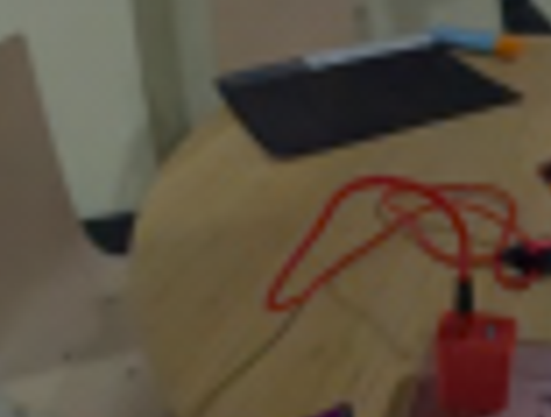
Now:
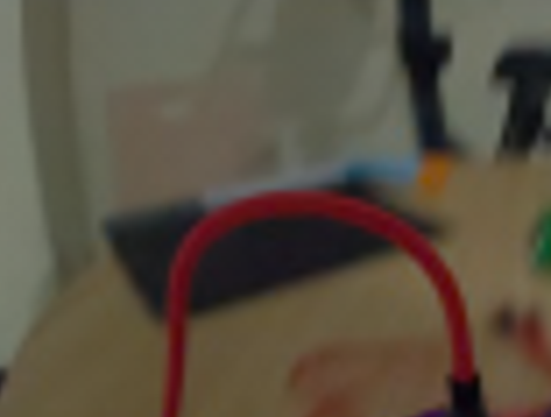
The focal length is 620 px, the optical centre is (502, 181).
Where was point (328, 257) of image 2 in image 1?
[413, 113]
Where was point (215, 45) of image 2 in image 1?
out of view
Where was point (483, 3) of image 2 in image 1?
out of view
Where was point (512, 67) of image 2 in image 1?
out of view
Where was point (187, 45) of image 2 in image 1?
out of view
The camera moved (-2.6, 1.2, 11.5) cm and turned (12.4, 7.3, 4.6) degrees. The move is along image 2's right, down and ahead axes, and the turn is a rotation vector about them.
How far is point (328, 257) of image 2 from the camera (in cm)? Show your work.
Same point in image 1: (413, 113)
Lens distortion: too large to triangulate
Depth: about 55.3 cm
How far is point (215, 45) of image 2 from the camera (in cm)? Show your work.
Same point in image 1: out of view, so can't triangulate
Depth: about 180.9 cm
